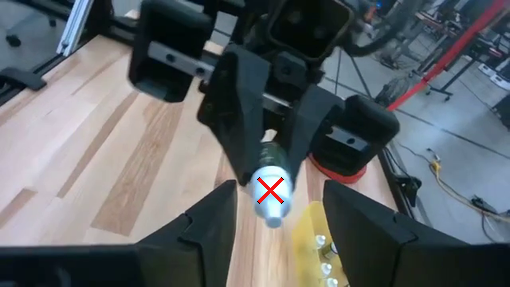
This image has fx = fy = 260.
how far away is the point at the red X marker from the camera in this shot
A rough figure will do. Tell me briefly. Close to 4 inches.
